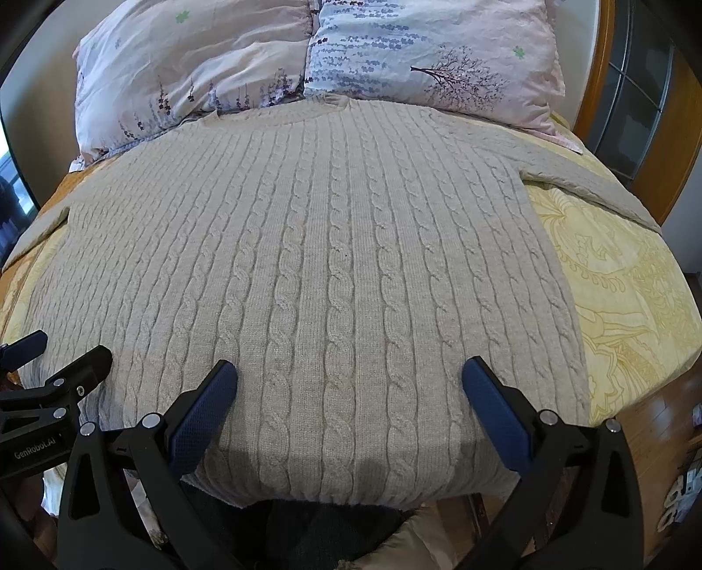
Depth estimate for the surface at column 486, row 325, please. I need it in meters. 0.122 m
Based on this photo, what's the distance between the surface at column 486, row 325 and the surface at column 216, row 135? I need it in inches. 13.7 in
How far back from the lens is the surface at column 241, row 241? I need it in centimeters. 15.5 cm
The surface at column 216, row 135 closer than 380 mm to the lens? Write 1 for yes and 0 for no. 1
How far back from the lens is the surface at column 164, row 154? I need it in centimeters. 25.8 cm
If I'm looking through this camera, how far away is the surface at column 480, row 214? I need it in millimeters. 172 mm
